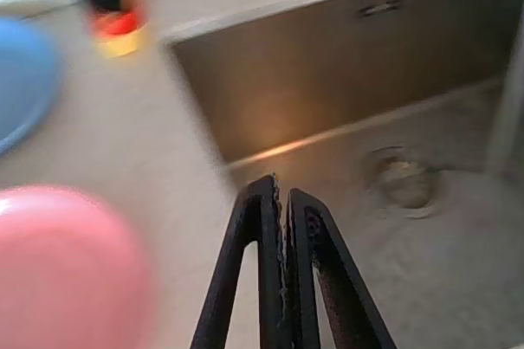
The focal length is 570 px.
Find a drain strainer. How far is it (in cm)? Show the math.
Pixel: (403, 178)
Endpoints: (369, 162), (438, 203)
Span in the image = sqrt((438 - 369)^2 + (203 - 162)^2) = 80 px
Actual span: about 9.9 cm
Distance from the camera = focal length * actual span / span in the image = 570 * 9.9 / 80 = 70.5 cm
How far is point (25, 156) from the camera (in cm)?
49.1
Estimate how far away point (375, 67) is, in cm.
70.8
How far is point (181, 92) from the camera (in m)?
0.53
